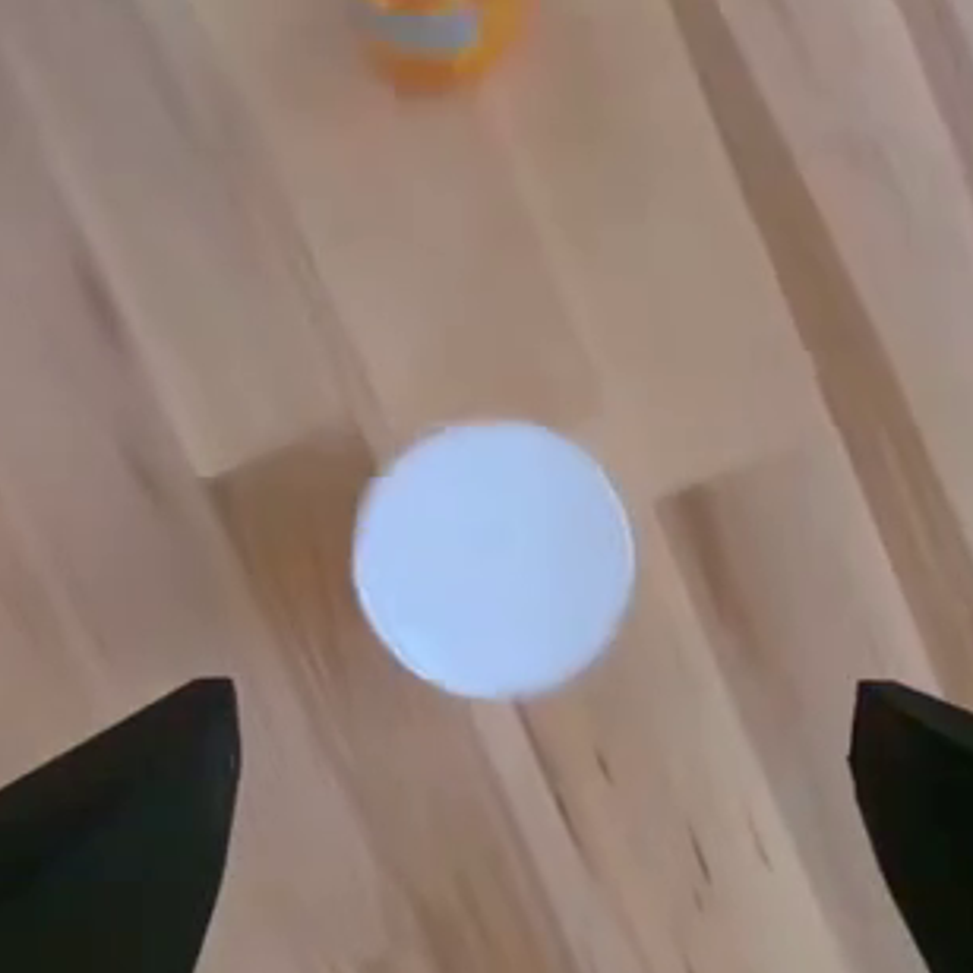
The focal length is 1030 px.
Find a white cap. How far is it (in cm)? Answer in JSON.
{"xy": [491, 535], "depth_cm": 16.1}
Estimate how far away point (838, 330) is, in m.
0.220
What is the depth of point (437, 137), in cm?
21.8
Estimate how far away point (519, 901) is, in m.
0.239
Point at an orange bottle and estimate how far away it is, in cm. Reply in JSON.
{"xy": [440, 17], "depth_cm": 17.8}
